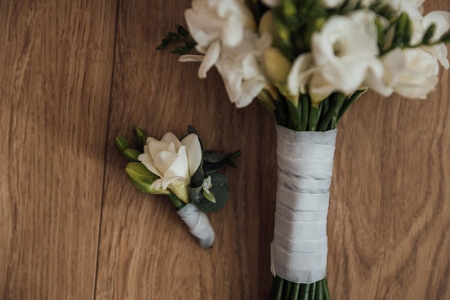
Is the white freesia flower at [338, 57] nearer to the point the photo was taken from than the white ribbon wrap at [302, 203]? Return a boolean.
True

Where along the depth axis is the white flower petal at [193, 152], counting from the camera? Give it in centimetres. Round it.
Looks like 52 cm.

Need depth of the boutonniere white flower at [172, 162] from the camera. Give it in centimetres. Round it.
Depth: 50 cm.

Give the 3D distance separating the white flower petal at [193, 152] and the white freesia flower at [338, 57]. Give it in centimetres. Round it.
I'd say 14 cm.

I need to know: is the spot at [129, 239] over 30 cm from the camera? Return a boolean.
True

